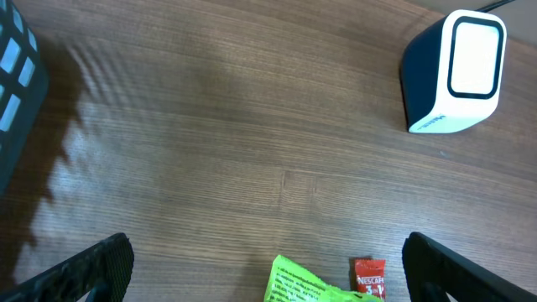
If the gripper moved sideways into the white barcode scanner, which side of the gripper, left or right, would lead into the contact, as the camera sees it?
right
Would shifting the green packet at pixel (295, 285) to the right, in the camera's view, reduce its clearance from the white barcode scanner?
yes
